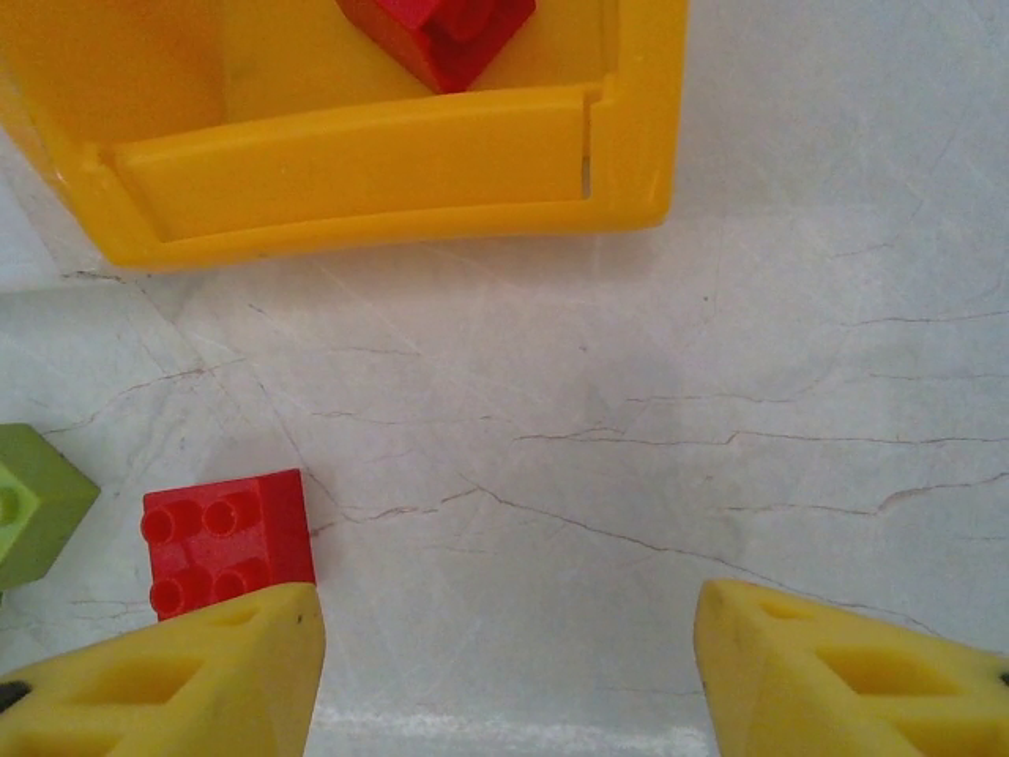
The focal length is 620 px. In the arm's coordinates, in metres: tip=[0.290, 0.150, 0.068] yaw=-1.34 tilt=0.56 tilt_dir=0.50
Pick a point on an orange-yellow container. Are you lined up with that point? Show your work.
Orange-yellow container: pixel (208, 133)
Going straight down, the gripper lands at: (544, 544)
Gap right in the picture ≈ -0.057 m
Gap up in the picture ≈ 0.084 m
Picture right, in the arm's axes = (cos(yaw), sin(yaw)) = (cos(-1.34), sin(-1.34)) = (0.229, -0.973)
Picture up, in the arm's axes = (-sin(yaw), cos(yaw)) = (0.973, 0.229)
Move = gap right * picture right + gap up * picture up = -0.057 * (0.229, -0.973) + 0.084 * (0.973, 0.229) = (0.069, 0.075) m
Target = tip + move = (0.290, 0.150) + (0.069, 0.075) = (0.359, 0.225) m
Distance to move = sqrt(0.069^2 + 0.075^2) = 0.102 m
Lined up (within 0.02 m)? 0.102 >= 0.02, so no
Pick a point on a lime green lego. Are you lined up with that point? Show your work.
Lime green lego: pixel (48, 495)
Going straight down, the gripper lands at: (544, 544)
Gap right in the picture ≈ -0.123 m
Gap up in the picture ≈ 0.013 m
Picture right, in the arm's axes = (cos(yaw), sin(yaw)) = (cos(-1.34), sin(-1.34)) = (0.229, -0.973)
Picture up, in the arm's axes = (-sin(yaw), cos(yaw)) = (0.973, 0.229)
Move = gap right * picture right + gap up * picture up = -0.123 * (0.229, -0.973) + 0.013 * (0.973, 0.229) = (-0.016, 0.123) m
Target = tip + move = (0.290, 0.150) + (-0.016, 0.123) = (0.274, 0.273) m
Distance to move = sqrt((-0.016)^2 + 0.123^2) = 0.124 m
Lined up (within 0.02 m)? 0.124 >= 0.02, so no
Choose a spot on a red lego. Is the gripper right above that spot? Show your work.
Red lego: pixel (226, 540)
Going straight down, the gripper lands at: (544, 544)
Gap right in the picture ≈ -0.071 m
Gap up in the picture ≈ 0.003 m
Picture right, in the arm's axes = (cos(yaw), sin(yaw)) = (cos(-1.34), sin(-1.34)) = (0.229, -0.973)
Picture up, in the arm's axes = (-sin(yaw), cos(yaw)) = (0.973, 0.229)
Move = gap right * picture right + gap up * picture up = -0.071 * (0.229, -0.973) + 0.003 * (0.973, 0.229) = (-0.013, 0.070) m
Target = tip + move = (0.290, 0.150) + (-0.013, 0.070) = (0.277, 0.220) m
Distance to move = sqrt((-0.013)^2 + 0.070^2) = 0.071 m
Lined up (within 0.02 m)? 0.071 >= 0.02, so no
